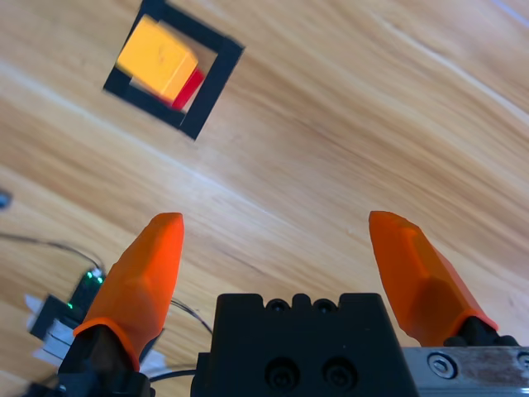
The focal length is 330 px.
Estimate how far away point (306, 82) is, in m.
0.317
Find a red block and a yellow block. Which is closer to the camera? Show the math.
Red block: pixel (195, 78), depth ≈ 29.0 cm
Yellow block: pixel (153, 57), depth ≈ 23.6 cm
Compare the depths: 23.6 < 29.0
Closer to the camera: yellow block
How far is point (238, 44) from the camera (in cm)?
30.9
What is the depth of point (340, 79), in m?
0.317
